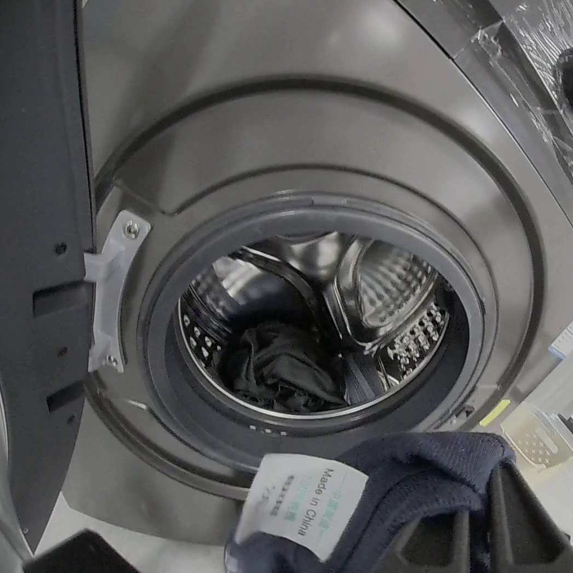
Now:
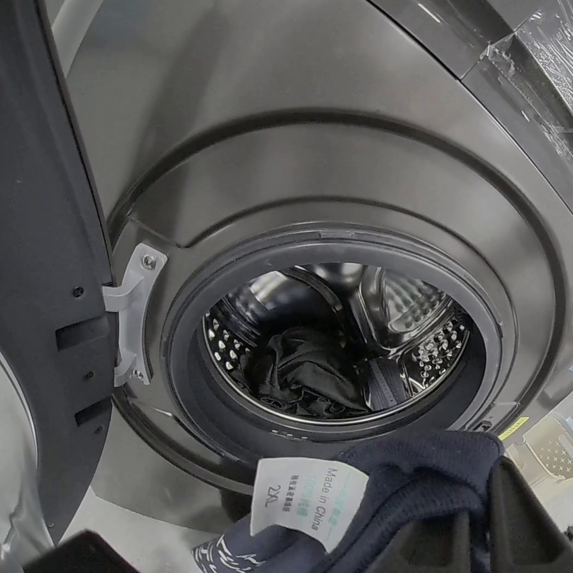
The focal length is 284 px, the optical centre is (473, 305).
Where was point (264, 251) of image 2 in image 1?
[254, 218]
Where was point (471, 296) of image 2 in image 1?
[456, 270]
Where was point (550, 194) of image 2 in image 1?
[530, 172]
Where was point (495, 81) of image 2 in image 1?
[486, 64]
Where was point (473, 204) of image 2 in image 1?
[459, 179]
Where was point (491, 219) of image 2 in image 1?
[474, 193]
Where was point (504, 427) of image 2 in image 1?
[486, 412]
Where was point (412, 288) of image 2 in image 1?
[389, 278]
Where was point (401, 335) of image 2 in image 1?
[377, 330]
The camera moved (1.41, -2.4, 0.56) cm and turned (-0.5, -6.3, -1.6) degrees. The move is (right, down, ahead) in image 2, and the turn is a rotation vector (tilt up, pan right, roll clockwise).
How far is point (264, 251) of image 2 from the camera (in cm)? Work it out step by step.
In image 1: (254, 218)
Lens distortion: too large to triangulate
Depth ≈ 14.7 cm
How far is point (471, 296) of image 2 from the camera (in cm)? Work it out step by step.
In image 1: (456, 270)
Lens distortion: small
With the camera's turn undone = (456, 270) rotated by (0.5, 6.3, 1.6) degrees = (488, 267)
Disparity in y = 267 − 296 = -29 px
Pixels from centre = 267 − 305 = -38 px
Depth = (focal length × move down − pixels from centre × move ahead) ÷ disparity = (284 × (-2.4) − (-38) × 0.56) ÷ (-29) = (-681.6 − (-21.28)) ÷ (-29) = -660.32 ÷ (-29) = 22.8 cm
